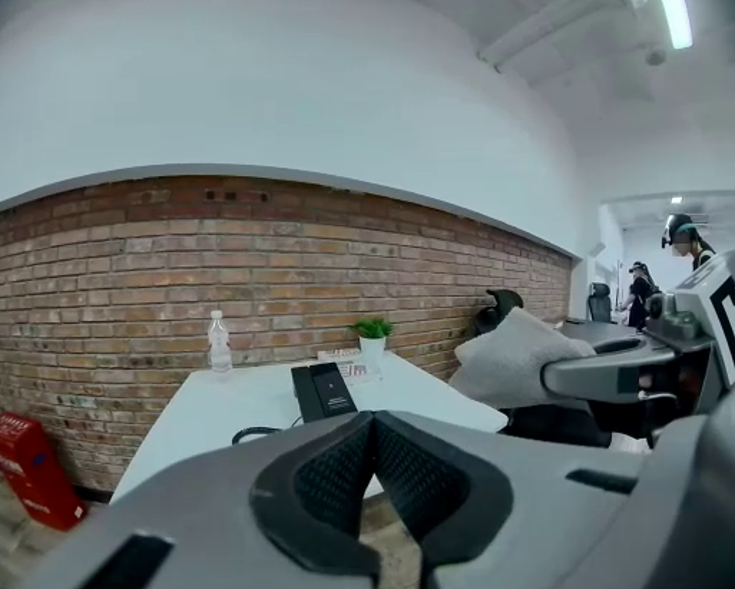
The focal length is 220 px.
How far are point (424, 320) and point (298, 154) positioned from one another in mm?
886

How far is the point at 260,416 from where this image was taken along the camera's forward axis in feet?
1.459

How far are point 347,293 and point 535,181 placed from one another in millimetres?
1580

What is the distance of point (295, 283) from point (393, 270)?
425 millimetres

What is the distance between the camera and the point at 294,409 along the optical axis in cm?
49.0

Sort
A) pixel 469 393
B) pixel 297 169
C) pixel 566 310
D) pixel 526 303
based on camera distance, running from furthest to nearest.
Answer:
pixel 566 310, pixel 526 303, pixel 297 169, pixel 469 393

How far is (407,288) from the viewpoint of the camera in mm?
999

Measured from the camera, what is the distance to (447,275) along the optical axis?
110.1cm

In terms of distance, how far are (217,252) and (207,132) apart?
40.3cm

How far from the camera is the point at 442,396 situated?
0.555m

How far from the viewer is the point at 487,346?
17.4 cm

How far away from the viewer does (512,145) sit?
111.6cm

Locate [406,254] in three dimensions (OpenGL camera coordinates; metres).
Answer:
(0.178, 0.187, -0.988)

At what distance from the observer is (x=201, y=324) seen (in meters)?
0.655

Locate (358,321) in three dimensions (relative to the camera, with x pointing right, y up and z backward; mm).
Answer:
(-36, -114, -903)

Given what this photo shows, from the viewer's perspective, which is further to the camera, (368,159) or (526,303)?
(526,303)

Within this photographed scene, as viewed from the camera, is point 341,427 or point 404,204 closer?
point 341,427

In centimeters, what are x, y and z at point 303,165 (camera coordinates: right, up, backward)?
(-21.1, 42.6, -64.5)

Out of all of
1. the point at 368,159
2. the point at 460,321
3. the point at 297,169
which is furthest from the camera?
the point at 460,321

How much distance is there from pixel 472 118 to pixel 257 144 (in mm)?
1115

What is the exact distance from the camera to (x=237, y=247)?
700 mm

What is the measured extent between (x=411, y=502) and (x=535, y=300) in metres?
2.041

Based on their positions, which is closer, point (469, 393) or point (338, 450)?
point (338, 450)
